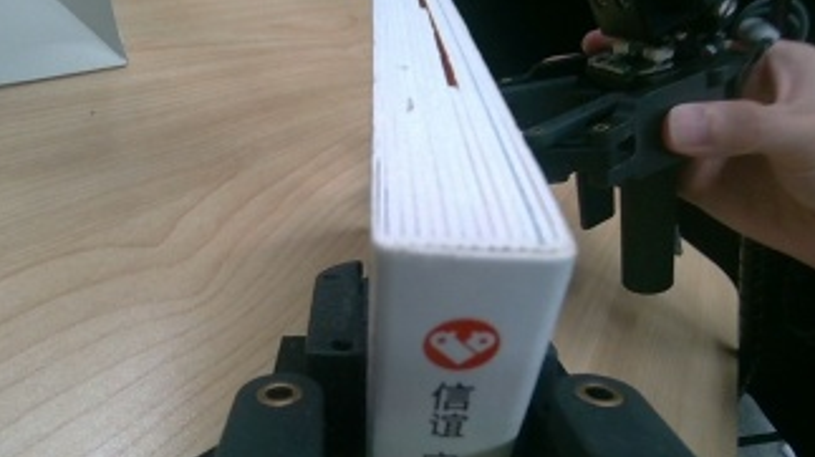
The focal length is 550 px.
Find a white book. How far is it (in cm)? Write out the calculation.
Pixel: (468, 228)
Edges: (371, 277), (568, 279)
Size in the image = √((568 - 371)² + (279 - 277)²) = 197 px
Actual size ≈ 2.0 cm
Depth = focal length × actual size / size in the image = 550 × 2.0 / 197 = 5.6 cm
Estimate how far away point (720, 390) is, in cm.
30.7
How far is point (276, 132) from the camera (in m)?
0.277
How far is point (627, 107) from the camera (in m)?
0.190
